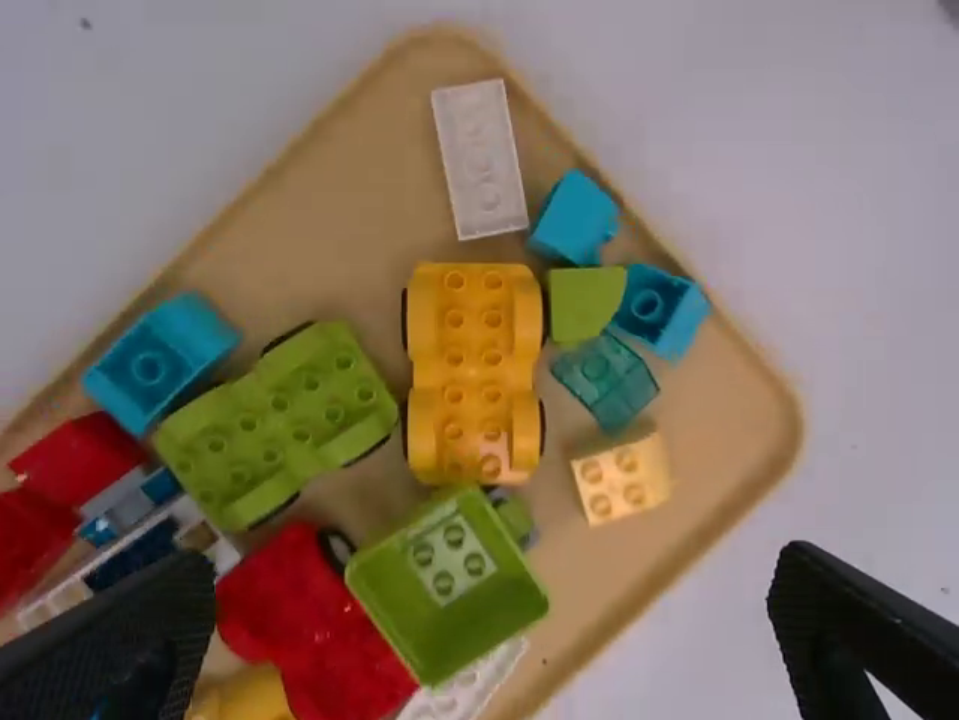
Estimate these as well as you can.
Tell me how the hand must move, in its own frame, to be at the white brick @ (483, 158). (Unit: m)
The TCP reaches the white brick @ (483, 158) after a tool-frame translation of 0.005 m to the left, 0.041 m up and 0.203 m forward.
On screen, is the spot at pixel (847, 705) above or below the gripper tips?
In the photo, the spot at pixel (847, 705) is below the gripper tips.
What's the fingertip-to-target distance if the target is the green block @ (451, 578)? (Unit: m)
Roughly 0.173 m.
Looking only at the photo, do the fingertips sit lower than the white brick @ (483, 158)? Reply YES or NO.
YES.
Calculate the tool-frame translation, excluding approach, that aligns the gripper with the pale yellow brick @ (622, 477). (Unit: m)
Go 0.059 m to the right and 0.092 m down.
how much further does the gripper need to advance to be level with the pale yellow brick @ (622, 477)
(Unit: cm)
Close to 14.9 cm.
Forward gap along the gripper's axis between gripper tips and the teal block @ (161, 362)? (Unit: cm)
That'd be 15.0 cm.
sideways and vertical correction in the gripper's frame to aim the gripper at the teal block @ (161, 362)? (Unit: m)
Aligning the claw with the teal block @ (161, 362) in the tool frame takes 0.140 m to the left and 0.033 m down.
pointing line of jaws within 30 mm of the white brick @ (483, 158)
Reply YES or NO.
NO
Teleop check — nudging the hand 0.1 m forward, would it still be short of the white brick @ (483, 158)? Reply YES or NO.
YES
